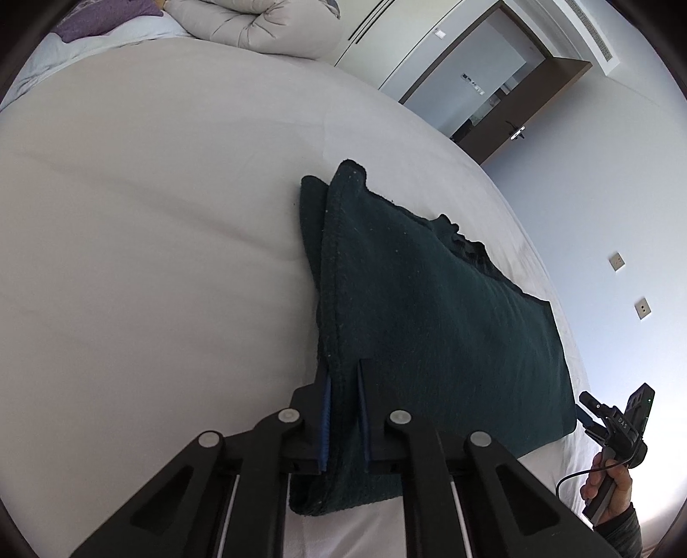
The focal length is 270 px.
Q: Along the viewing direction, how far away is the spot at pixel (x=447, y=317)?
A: 19.2 cm
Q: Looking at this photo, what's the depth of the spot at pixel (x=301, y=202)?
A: 20.4 cm
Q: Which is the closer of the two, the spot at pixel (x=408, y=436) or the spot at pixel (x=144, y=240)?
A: the spot at pixel (x=408, y=436)
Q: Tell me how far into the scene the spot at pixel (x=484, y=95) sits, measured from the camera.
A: 273.5 cm
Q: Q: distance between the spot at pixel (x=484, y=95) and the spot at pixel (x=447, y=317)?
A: 419.5 cm
